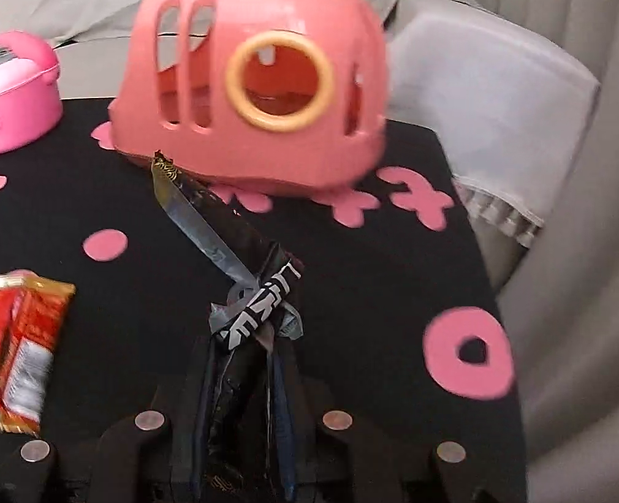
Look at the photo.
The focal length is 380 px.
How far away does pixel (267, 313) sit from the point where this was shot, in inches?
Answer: Close to 4.6 inches.
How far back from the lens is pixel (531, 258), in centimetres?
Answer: Pixel (531, 258) sits about 45.5 centimetres away.
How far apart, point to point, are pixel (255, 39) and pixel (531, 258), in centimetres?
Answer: About 45.4 centimetres, straight-line.
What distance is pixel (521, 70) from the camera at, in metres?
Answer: About 0.340 metres from the camera.
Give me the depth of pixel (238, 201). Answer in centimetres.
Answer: Close to 24.6 centimetres.
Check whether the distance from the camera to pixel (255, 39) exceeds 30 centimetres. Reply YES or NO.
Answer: NO
